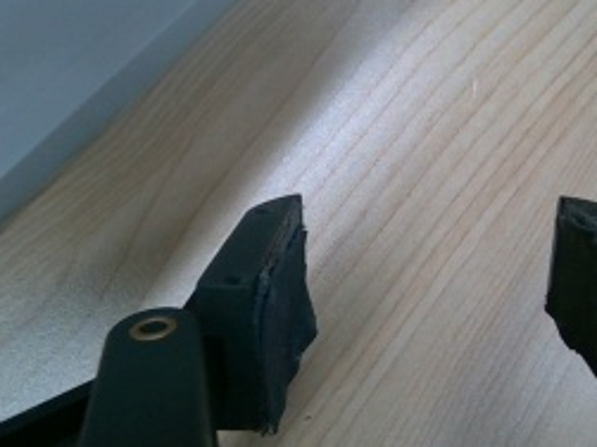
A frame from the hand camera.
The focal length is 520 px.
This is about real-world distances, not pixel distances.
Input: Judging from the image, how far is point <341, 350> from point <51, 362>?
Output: 6.8 centimeters
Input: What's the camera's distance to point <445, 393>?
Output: 13.0 centimeters
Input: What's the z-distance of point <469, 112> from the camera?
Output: 15.3 centimeters
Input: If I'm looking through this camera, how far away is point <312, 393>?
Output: 13.0 centimeters
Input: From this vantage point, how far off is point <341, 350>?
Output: 13.3 centimeters
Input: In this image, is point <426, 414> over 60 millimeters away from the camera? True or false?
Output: true
